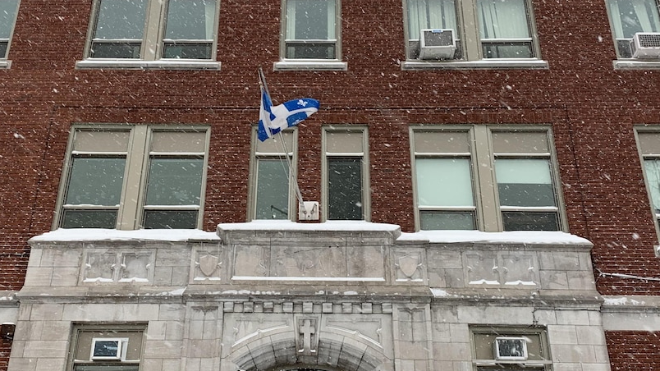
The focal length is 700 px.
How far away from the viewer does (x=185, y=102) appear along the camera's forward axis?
512 inches

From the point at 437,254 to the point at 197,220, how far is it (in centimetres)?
411

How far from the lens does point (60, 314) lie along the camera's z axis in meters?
10.8

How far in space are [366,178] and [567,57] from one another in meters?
4.65

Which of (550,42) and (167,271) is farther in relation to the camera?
(550,42)

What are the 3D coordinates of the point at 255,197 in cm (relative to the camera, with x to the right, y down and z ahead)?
(-131, 21, 1222)

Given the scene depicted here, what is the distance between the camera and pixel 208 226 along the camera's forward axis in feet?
38.6

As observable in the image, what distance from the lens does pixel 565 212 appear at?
12.0 m

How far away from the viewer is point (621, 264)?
455 inches

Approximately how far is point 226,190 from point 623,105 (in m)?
7.40

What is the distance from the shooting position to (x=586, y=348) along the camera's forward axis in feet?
35.2

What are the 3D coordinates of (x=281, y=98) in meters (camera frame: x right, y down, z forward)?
(-0.90, -1.63, 13.09)

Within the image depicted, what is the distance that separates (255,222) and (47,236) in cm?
347

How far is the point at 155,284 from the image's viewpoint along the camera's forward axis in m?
11.1

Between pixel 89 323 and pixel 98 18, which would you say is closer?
pixel 89 323

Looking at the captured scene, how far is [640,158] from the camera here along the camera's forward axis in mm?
12585

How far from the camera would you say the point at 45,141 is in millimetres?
12528

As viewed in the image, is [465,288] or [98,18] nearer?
[465,288]

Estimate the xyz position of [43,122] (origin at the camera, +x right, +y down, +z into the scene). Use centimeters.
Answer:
(-528, -116, 1273)

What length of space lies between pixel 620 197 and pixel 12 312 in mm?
10350

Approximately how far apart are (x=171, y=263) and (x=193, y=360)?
1.68 m
